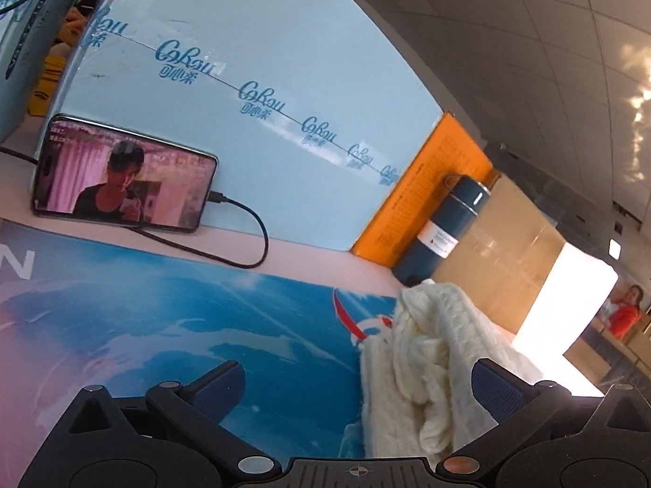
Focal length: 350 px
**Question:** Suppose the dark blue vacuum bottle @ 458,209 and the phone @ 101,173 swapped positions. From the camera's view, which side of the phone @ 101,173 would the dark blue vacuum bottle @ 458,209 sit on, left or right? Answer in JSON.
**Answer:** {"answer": "left"}

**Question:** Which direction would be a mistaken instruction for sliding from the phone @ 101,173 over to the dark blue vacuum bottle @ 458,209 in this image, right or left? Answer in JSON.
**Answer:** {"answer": "left"}

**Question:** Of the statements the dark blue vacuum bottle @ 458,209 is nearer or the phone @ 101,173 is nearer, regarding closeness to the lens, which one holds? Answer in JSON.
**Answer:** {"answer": "the phone is nearer"}

